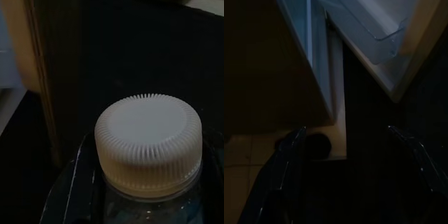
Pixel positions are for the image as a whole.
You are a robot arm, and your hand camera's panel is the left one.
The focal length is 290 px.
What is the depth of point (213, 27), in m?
0.855
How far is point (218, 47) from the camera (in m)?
0.814
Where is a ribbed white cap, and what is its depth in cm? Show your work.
Pixel: (148, 137)
Opposite edges: (97, 147), (202, 147)
Size in pixels = 202 - 97 = 105 px
Physical size: about 2.6 cm
Distance from the camera = focal length * physical size / size in pixels = 290 * 2.6 / 105 = 7.2 cm
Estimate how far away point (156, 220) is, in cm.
7.3
